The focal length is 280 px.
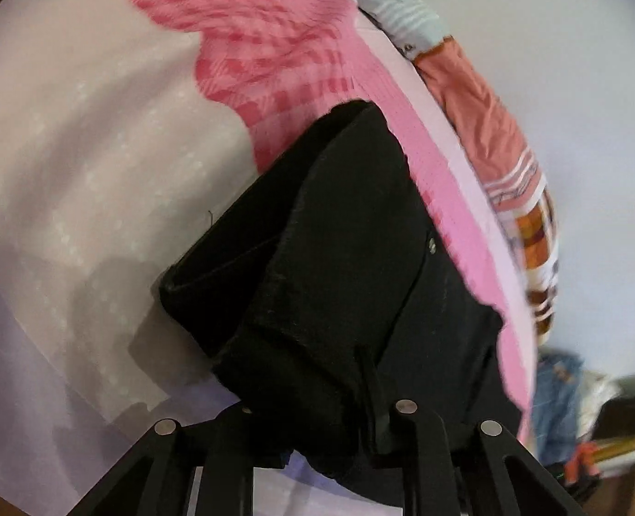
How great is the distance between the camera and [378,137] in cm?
14.2

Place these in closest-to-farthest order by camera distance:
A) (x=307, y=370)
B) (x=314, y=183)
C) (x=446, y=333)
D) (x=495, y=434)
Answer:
(x=495, y=434) < (x=307, y=370) < (x=314, y=183) < (x=446, y=333)

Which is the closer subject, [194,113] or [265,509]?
[265,509]

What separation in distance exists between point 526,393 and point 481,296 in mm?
523

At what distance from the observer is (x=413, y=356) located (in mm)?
169

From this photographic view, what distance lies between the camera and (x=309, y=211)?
0.356ft

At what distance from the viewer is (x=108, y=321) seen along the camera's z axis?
0.271 feet

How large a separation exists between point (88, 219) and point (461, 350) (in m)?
0.283

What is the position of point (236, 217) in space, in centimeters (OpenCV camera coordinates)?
(-3.3, -1.6, 11.1)

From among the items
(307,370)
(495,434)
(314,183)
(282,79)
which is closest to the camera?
(495,434)

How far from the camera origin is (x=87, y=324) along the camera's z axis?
7.7 centimetres

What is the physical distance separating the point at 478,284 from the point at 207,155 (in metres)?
0.357

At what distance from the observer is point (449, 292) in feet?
0.685

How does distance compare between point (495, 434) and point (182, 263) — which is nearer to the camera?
point (495, 434)

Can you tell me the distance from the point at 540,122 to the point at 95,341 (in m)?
0.756

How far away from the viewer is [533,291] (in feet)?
1.967

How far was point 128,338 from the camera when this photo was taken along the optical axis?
8.6 cm

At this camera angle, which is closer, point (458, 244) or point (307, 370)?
point (307, 370)

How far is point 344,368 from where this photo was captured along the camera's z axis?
3.56 inches

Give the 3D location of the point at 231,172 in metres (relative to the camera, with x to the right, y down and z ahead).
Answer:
(-0.041, -0.042, 0.130)

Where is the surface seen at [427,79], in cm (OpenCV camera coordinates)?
(18.8, -31.8, 40.3)

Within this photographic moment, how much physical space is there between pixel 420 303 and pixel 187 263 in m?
0.140

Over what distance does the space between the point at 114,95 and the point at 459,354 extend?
0.301 metres
